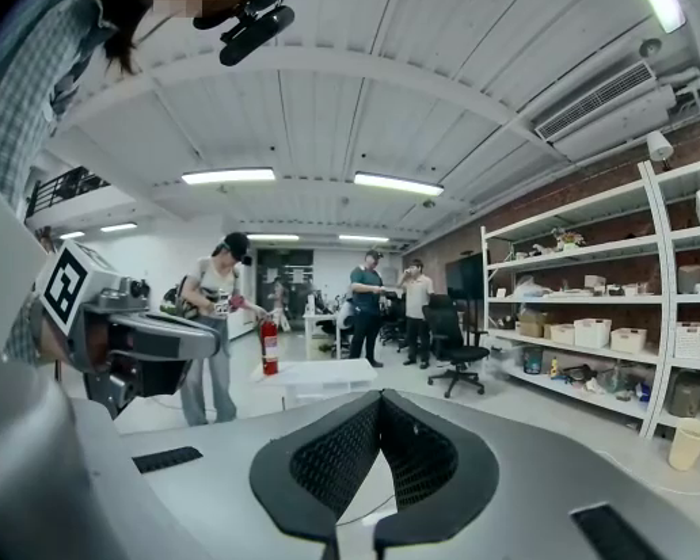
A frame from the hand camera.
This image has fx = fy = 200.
The camera sees the point at x=286, y=152 at a depth of 8.0 feet.
The point at x=461, y=297 sits 9.9 feet from the camera.
When the point at x=280, y=373 and the point at x=267, y=147 are compared by camera distance, the farther is the point at x=267, y=147.
Along the camera's viewing axis, the point at x=404, y=252 is 20.2 feet out.
As far as I can tell, the point at x=410, y=151 is 7.6 feet from the camera.
Measured from the camera, the point at x=384, y=143 is 7.3 feet away.
